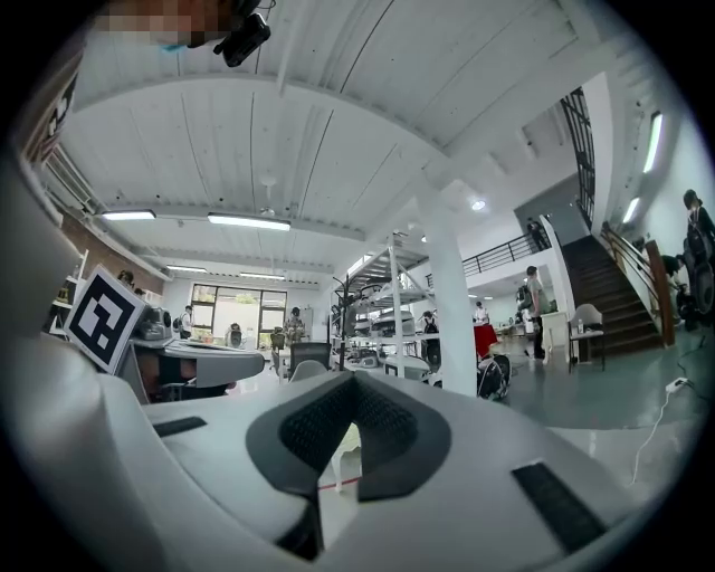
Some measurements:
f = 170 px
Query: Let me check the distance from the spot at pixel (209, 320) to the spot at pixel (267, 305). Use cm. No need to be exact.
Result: Roughly 196 cm
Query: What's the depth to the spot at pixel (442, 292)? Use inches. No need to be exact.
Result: Roughly 53 in
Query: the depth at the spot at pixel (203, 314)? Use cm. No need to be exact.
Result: Roughly 416 cm
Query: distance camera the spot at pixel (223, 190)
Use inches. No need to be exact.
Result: Roughly 65 in
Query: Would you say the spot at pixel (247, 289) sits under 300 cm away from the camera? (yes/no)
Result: No
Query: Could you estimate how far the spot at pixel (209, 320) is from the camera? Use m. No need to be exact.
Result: Roughly 4.21 m
